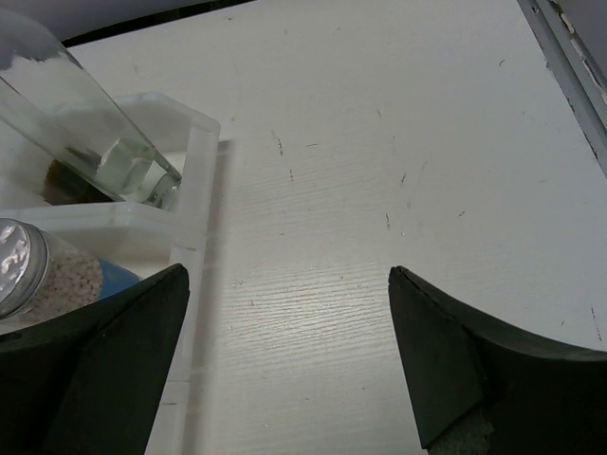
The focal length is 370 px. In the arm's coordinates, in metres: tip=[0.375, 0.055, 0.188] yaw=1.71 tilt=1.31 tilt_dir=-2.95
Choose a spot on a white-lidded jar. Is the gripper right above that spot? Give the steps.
White-lidded jar: at (49, 279)
Spot straight below the gripper: (336, 337)
Error right in the picture ≈ -0.150 m
Error up in the picture ≈ 0.015 m
Picture right, in the arm's axes = (cos(yaw), sin(yaw)) = (cos(1.71), sin(1.71)) = (-0.139, 0.990)
Picture up, in the arm's axes = (-sin(yaw), cos(yaw)) = (-0.990, -0.139)
Move = error right × picture right + error up × picture up = -0.150 × (-0.139, 0.990) + 0.015 × (-0.990, -0.139) = (0.006, -0.151) m
Goal = tip + move = (0.375, 0.055) + (0.006, -0.151) = (0.381, -0.096) m
Length of the move = √(0.006² + (-0.151)²) = 0.151 m
Lined up (within 0.02 m)? 0.151 ≥ 0.02, so no
